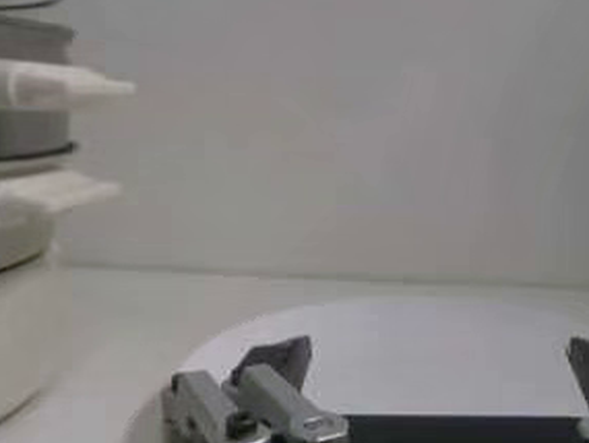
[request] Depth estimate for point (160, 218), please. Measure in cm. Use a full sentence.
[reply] Relative to the camera, point (160, 218) sits at a depth of 72.7 cm.
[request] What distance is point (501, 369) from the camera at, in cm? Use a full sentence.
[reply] The depth of point (501, 369) is 47.2 cm.
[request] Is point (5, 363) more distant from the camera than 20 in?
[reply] No.
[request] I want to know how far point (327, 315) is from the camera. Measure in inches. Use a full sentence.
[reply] Point (327, 315) sits 20.0 in from the camera.
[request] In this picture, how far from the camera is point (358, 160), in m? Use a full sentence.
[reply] Point (358, 160) is at a depth of 0.696 m.
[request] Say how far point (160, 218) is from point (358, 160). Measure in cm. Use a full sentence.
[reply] Point (358, 160) lies at a distance from point (160, 218) of about 21.2 cm.
